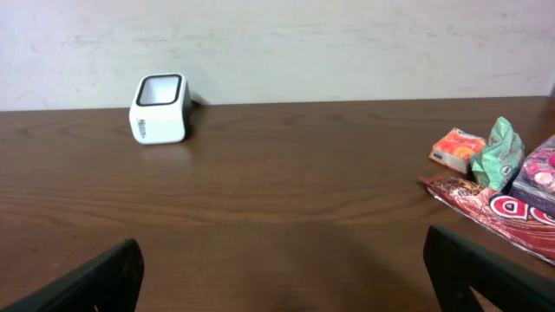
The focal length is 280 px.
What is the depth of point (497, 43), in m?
0.52
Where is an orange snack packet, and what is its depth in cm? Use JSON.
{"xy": [460, 144], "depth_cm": 39.1}
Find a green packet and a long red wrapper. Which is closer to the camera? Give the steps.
Green packet: pixel (496, 163), depth ≈ 33.0 cm
Long red wrapper: pixel (521, 224), depth ≈ 28.3 cm
Comparison: 28.3 < 33.0
Answer: long red wrapper
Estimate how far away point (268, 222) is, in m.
0.33
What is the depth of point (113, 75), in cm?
58.5
